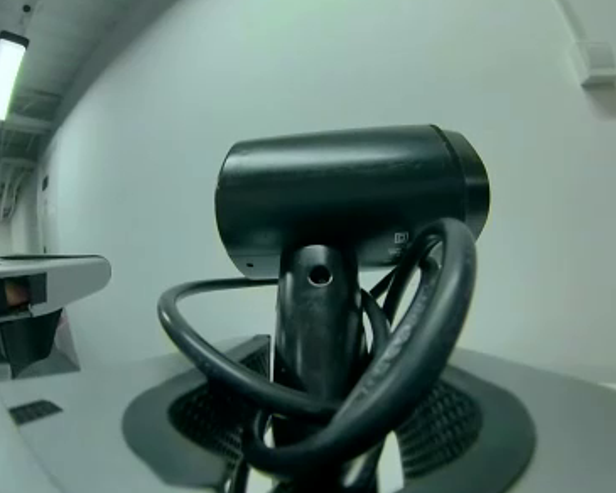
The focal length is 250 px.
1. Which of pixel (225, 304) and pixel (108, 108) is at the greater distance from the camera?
Pixel (108, 108).
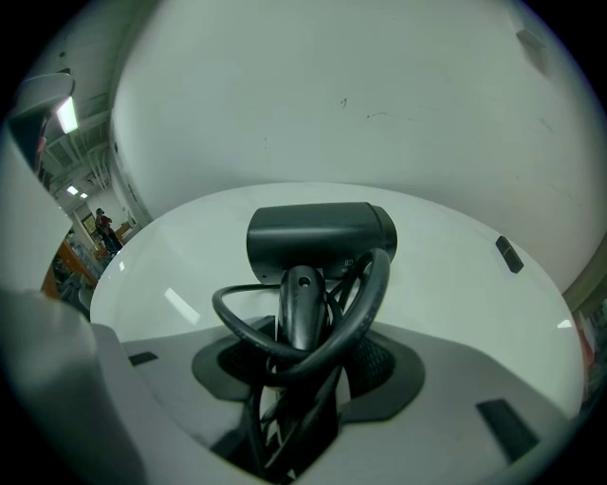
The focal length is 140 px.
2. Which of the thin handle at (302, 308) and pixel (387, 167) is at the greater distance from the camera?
Pixel (387, 167).
